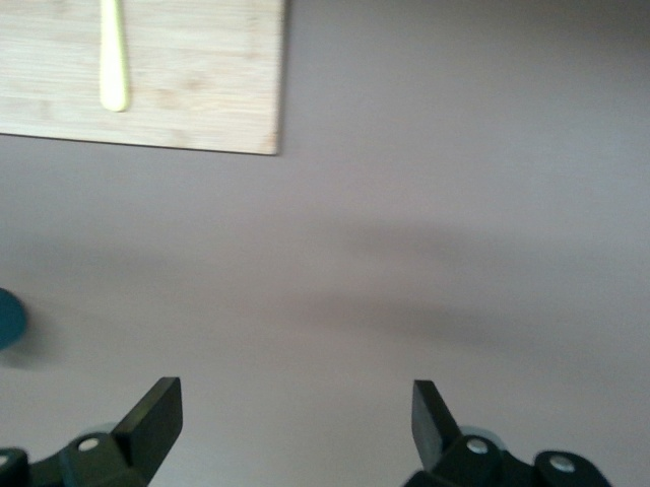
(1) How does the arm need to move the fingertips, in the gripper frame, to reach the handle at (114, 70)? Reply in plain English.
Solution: I'd say 19.7 centimeters to the left, 20.5 centimeters up and 24.6 centimeters forward.
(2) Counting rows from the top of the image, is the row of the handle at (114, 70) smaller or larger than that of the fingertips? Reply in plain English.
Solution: The row number is smaller for the handle at (114, 70).
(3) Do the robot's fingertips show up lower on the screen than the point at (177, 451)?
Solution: No.
